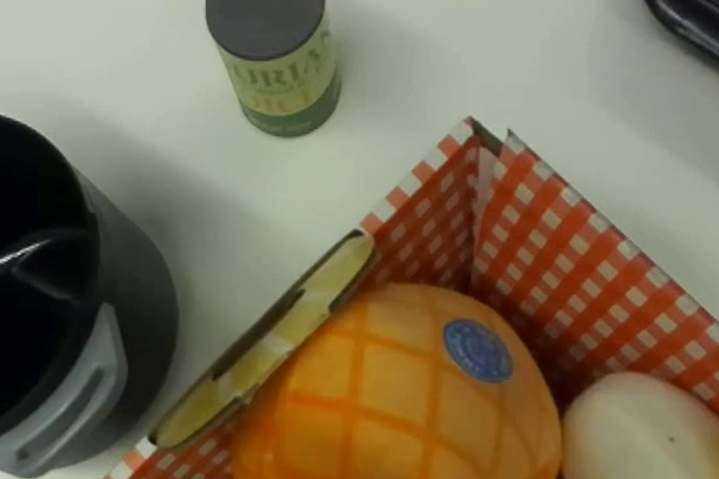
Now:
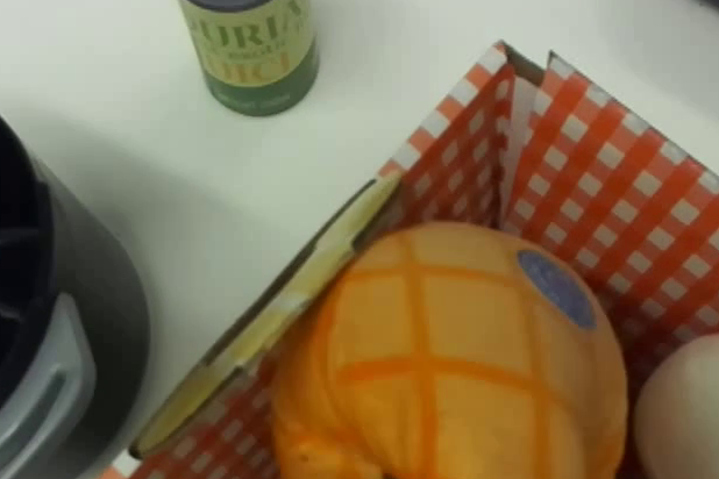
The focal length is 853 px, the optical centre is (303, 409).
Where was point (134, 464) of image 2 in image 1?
[152, 448]
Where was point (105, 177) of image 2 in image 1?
[149, 184]
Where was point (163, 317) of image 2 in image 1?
[191, 311]
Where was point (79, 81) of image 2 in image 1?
[131, 97]
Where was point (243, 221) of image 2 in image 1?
[265, 230]
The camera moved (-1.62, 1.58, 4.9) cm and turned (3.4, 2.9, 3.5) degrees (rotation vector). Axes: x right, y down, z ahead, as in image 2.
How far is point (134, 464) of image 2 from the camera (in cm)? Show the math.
Same point in image 1: (152, 448)
Lens distortion: small
Without the rotation = (152, 448) rotated by (-3.4, -2.9, -3.5) degrees = (110, 510)
Shift in y = 510 - 464 = 46 px
Pixels from centre = 510 - 409 = 101 px
Depth = (focal length * move down - pixels from centre * move ahead) / shift = (853 * 1.58 - 101 * 4.9) / 46 = (1347.74 - 494.9) / 46 = 852.84 / 46 = 18.5 cm
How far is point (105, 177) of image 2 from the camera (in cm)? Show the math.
Same point in image 1: (149, 184)
Lens distortion: small
Without the rotation = (149, 184) rotated by (-3.4, -2.9, -3.5) degrees = (94, 246)
Shift in y = 246 - 177 = 69 px
Pixels from centre = 246 - 409 = -163 px
Depth = (focal length * move down - pixels from centre * move ahead) / shift = (853 * 1.58 - (-163) * 4.9) / 69 = (1347.74 - (-798.7)) / 69 = 2146.44 / 69 = 31.1 cm
